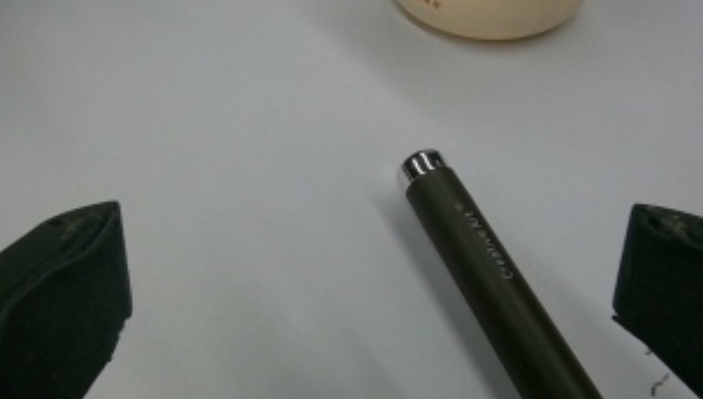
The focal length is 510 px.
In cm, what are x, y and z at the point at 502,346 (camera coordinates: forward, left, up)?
(14.8, -4.3, -4.2)

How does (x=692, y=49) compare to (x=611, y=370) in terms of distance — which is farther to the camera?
(x=692, y=49)

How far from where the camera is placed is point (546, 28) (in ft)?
0.787

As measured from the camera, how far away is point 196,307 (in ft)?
0.540

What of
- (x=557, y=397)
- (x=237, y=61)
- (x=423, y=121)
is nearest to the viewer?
(x=557, y=397)

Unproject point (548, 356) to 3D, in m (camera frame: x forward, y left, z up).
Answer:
(0.141, -0.054, -0.043)

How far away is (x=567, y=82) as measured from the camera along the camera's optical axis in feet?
0.757

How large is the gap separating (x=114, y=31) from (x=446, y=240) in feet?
0.668

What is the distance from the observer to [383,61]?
0.785 ft

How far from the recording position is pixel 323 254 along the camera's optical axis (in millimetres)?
177

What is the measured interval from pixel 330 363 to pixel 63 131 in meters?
0.153

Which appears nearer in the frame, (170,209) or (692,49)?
(170,209)

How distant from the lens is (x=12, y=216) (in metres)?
0.184

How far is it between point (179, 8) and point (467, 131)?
168mm

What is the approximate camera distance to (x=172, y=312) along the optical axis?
164mm

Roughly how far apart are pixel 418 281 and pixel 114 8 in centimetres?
22.1

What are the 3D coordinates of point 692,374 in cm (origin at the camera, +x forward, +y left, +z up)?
(8.1, -5.3, -2.7)

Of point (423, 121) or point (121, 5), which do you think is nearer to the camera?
point (423, 121)

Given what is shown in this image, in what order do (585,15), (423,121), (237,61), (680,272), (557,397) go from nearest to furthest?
(680,272) < (557,397) < (423,121) < (237,61) < (585,15)

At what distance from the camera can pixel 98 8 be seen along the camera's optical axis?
26.5 cm

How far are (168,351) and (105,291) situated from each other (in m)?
0.090

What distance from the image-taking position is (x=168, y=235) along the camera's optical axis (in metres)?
0.181

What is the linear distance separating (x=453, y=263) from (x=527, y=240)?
37mm
